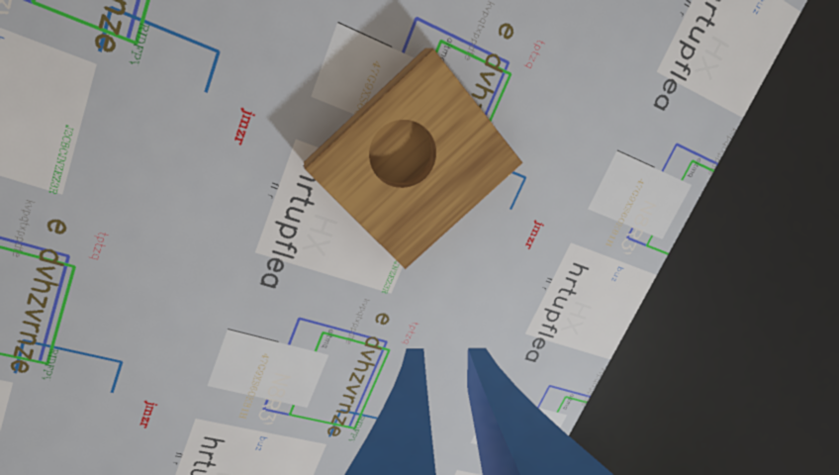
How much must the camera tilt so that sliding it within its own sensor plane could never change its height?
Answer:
23°
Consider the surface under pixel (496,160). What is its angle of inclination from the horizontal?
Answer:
0°
